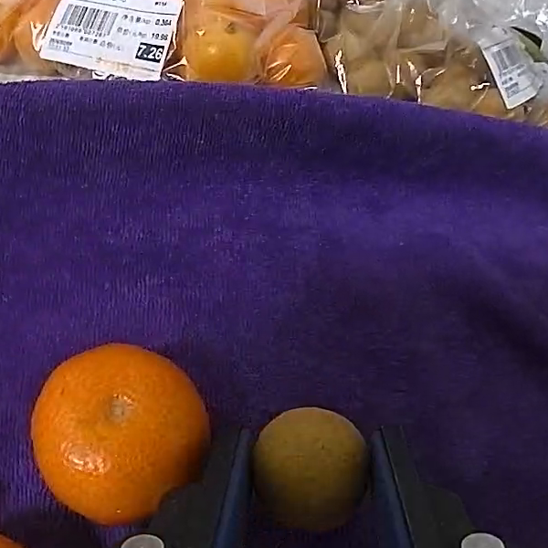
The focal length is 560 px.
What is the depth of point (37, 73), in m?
0.210
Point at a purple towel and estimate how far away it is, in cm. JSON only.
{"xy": [280, 232], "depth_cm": 18.4}
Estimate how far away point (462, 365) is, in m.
0.170
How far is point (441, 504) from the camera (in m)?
0.091
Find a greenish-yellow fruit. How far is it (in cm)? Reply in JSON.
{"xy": [308, 467], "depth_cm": 11.1}
